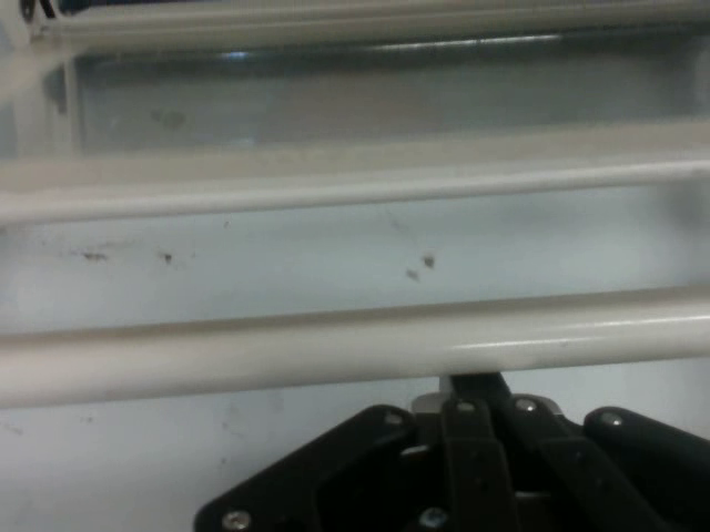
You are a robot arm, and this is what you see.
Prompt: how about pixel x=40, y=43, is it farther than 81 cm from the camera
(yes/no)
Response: No

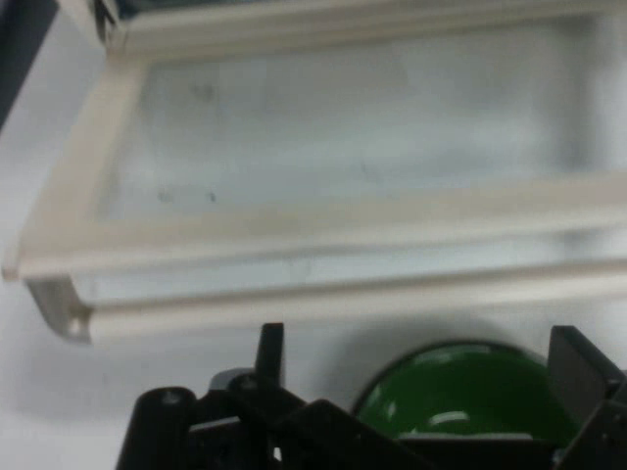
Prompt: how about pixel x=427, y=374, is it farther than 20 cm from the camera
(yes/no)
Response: Yes

